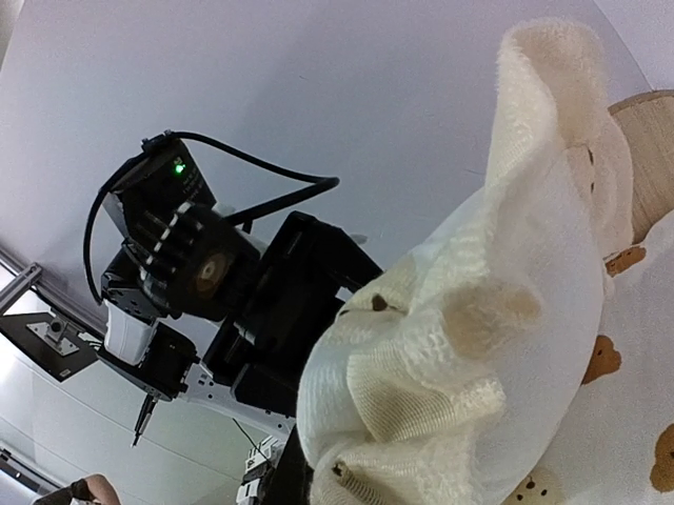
pixel (611, 45) camera range - 40.1cm
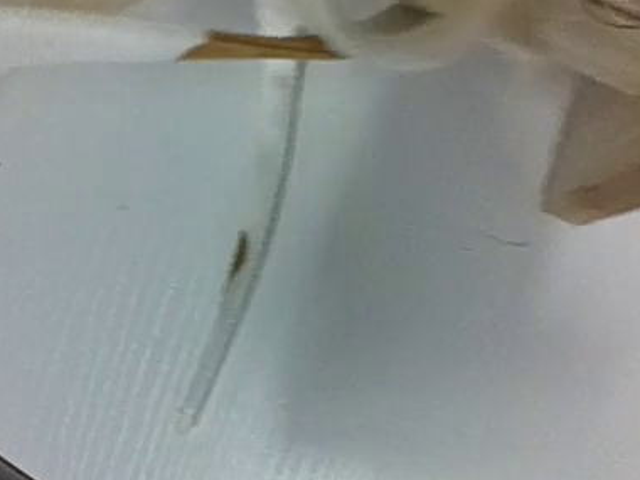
pixel (290, 421) camera range - 17.9cm
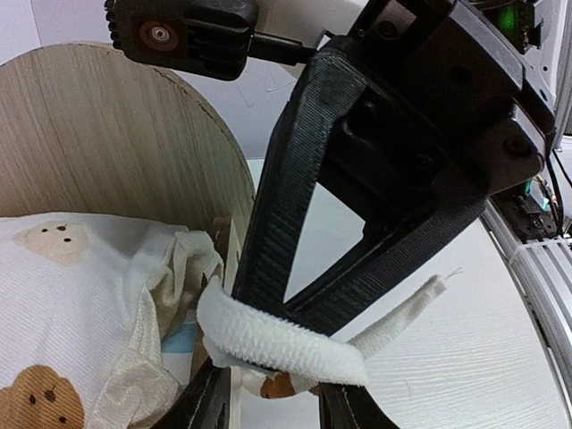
pixel (254, 302) camera range - 6.7cm
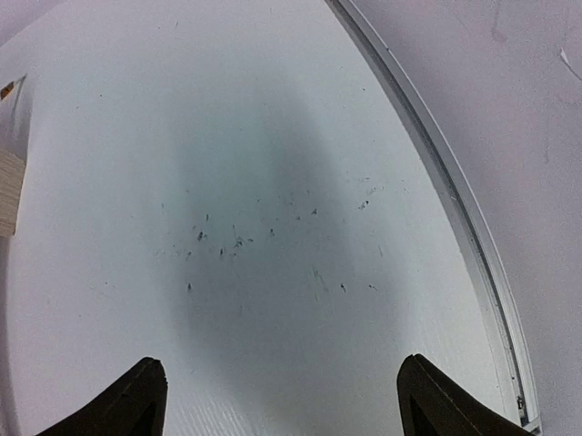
pixel (300, 141) camera range - 20.6cm
